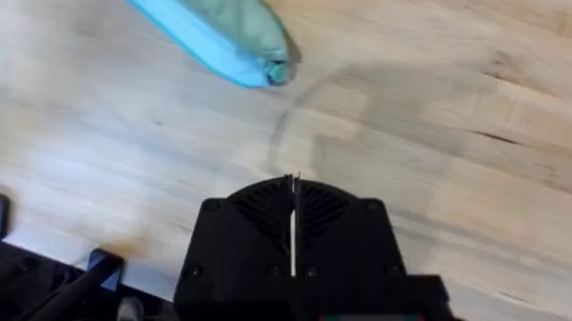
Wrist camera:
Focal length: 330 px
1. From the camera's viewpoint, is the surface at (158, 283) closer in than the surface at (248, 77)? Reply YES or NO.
NO
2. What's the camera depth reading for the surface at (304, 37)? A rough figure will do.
It's about 0.36 m away.
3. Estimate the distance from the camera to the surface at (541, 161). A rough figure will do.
The camera is 0.36 m from the surface at (541, 161).
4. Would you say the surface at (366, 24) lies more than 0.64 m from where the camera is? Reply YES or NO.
NO
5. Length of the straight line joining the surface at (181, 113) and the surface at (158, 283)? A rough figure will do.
Around 0.24 m, point to point.
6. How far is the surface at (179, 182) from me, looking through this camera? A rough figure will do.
Roughly 0.41 m from the viewpoint.
